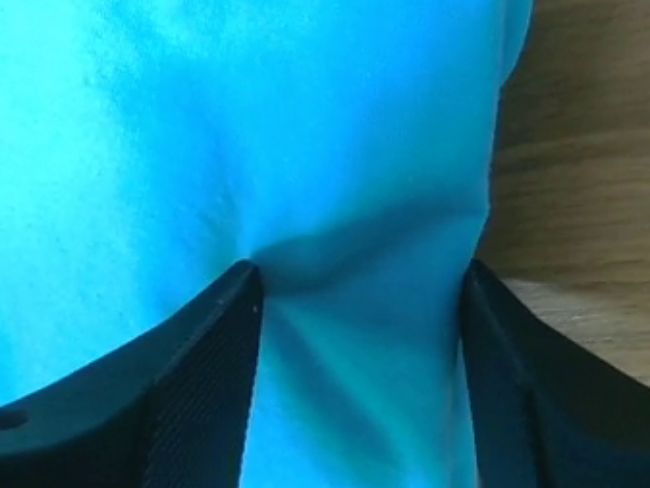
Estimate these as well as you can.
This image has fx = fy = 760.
Q: What is the distance between the camera and point (423, 407)? A rough figure will do. Spell it out.
A: Fifteen centimetres.
Q: What is the distance between the camera and point (587, 446)? A rough figure will do. Spell it out.
A: Six centimetres.
Q: What is the distance between the camera and point (346, 216)? A rough figure will do. Spell it out.
A: Thirteen centimetres.
Q: What is the distance between the camera and point (201, 325)? A rough figure will do. Spell it out.
A: Eleven centimetres.
